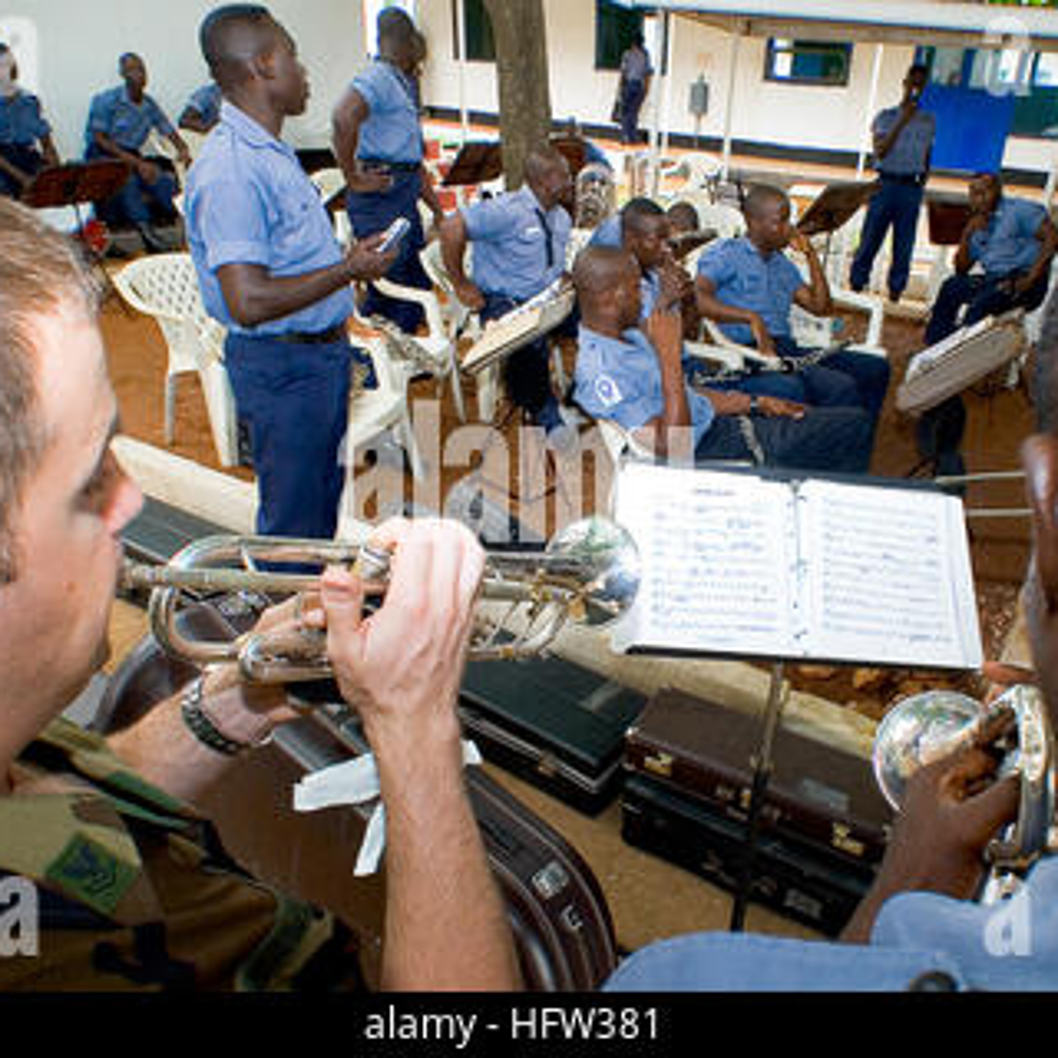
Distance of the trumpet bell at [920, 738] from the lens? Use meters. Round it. 0.99
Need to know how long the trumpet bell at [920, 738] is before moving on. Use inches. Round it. 5
